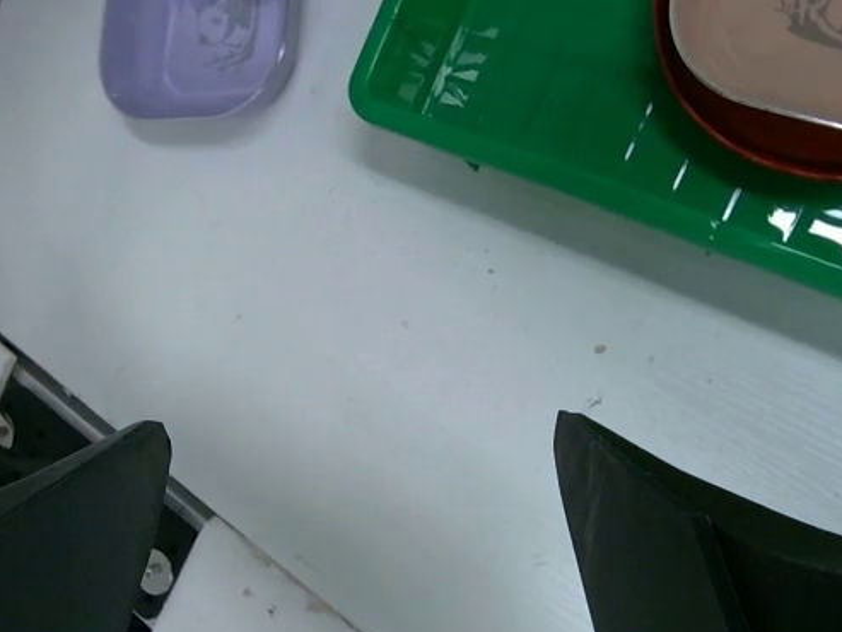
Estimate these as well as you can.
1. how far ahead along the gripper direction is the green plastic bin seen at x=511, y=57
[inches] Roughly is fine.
About 11 inches, forward only.
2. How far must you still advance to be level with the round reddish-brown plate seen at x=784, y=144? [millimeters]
Still 166 millimeters.
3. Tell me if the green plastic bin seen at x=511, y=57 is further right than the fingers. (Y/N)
Y
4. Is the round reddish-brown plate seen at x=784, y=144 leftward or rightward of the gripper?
The answer is right.
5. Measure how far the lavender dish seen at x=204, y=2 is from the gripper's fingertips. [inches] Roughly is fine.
Looks like 16 inches.
